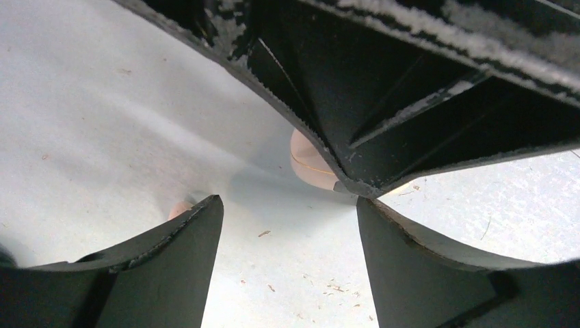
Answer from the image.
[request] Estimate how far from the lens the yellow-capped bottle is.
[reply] This photo doesn't show any yellow-capped bottle.
[request] Find the depth of the case.
[reply] Measured from the camera, the case is 5.7 inches away.
